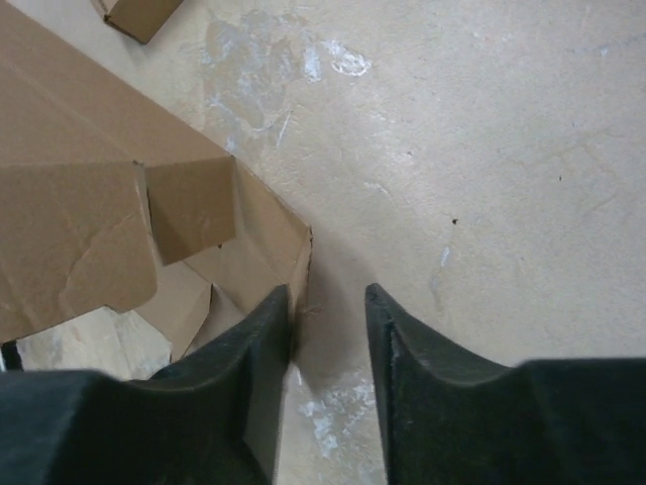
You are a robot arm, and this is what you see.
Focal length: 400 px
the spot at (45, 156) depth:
12.0 cm.
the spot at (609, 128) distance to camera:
16.4 cm.
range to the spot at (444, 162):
18.9 cm.
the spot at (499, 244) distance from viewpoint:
17.8 cm.
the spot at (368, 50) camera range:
20.7 cm.
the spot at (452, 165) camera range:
18.8 cm.
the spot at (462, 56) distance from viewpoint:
18.8 cm.
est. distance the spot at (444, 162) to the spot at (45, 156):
15.9 cm.
